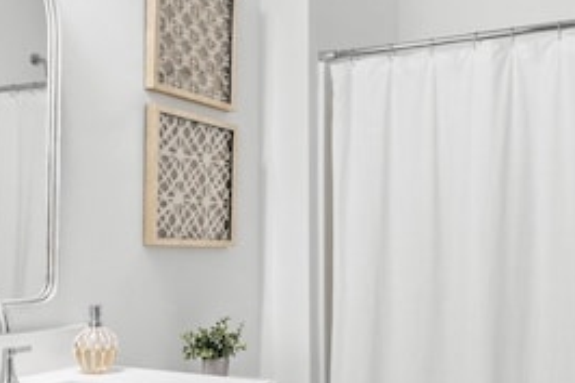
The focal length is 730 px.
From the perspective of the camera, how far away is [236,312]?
7.66 ft

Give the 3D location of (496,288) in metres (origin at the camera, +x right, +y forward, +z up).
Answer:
(0.61, 2.07, -0.28)

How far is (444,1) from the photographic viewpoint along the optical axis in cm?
301

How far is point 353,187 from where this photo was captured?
234cm

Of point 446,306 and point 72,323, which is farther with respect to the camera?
point 446,306

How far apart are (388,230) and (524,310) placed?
48cm

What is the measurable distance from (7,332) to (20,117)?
0.47m

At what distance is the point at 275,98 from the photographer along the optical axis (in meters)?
2.49

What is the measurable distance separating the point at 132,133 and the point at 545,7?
172 cm

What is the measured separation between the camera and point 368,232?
2.29m

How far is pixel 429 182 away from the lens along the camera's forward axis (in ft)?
7.26

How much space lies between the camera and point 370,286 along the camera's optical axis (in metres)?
2.27

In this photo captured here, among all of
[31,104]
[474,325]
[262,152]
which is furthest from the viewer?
[262,152]

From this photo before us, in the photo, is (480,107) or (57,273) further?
(480,107)

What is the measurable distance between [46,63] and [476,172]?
1203 millimetres

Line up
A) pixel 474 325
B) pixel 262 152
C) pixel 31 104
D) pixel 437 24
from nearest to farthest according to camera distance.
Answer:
pixel 31 104, pixel 474 325, pixel 262 152, pixel 437 24

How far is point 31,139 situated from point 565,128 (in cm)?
140

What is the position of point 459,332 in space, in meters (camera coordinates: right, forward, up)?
(0.52, 2.13, -0.42)

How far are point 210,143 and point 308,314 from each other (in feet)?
2.10

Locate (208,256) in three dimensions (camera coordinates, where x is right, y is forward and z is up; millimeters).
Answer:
(-237, 2232, -202)

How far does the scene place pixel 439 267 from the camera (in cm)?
218

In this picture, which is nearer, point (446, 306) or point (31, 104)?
point (31, 104)

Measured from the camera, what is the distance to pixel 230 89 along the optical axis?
2338 mm
